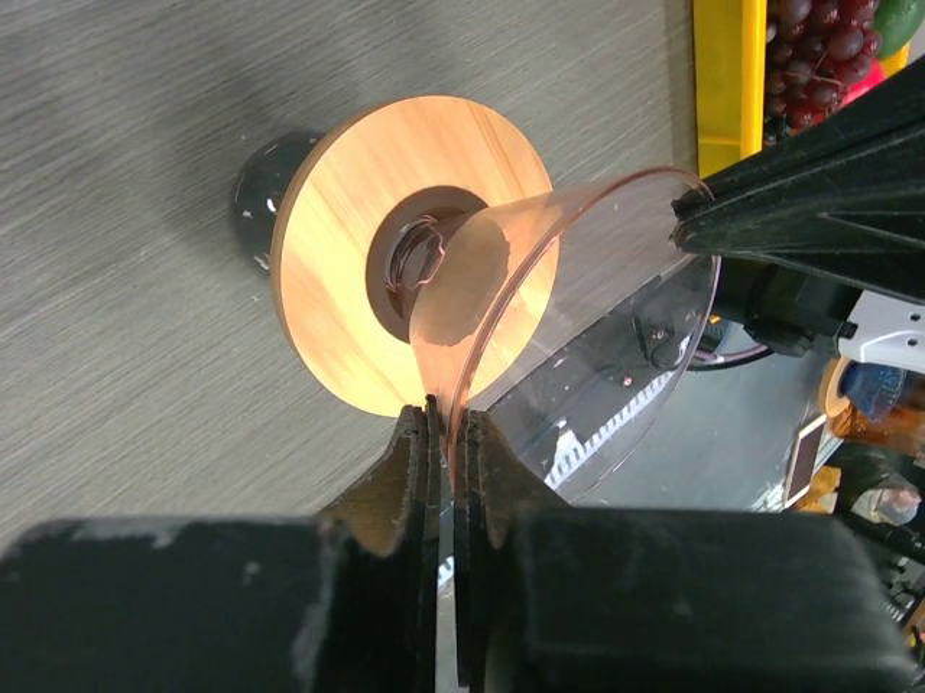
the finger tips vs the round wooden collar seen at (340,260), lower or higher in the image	lower
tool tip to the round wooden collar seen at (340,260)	71 mm
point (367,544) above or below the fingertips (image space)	below
